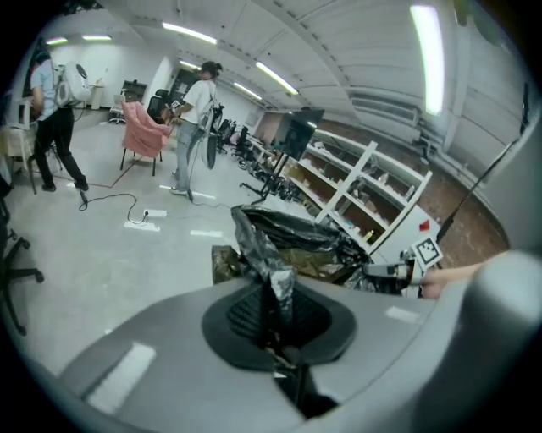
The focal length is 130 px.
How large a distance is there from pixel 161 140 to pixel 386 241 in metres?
3.363

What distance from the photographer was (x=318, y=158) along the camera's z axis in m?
3.269

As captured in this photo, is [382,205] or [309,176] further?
[309,176]

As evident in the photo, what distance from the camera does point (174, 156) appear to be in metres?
2.098

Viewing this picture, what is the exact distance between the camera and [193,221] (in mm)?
1237

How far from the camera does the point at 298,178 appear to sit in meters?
3.142

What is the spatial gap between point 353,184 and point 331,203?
832mm

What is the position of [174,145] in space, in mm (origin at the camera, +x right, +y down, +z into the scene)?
(-2495, -1722, 2583)

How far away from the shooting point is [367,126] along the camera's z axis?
2.225 meters

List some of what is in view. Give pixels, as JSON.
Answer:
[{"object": "bag", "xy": [296, 241]}]

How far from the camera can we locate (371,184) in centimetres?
204.7

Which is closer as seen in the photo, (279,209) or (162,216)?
(162,216)

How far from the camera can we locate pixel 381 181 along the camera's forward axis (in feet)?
5.409

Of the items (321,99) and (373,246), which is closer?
(373,246)

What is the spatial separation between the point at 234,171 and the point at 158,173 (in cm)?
191.3

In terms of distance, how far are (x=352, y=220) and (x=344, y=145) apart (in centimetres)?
164.1

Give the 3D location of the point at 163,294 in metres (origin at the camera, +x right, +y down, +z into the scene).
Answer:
(-0.699, 0.536, 0.588)

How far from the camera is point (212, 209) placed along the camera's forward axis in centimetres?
156.4
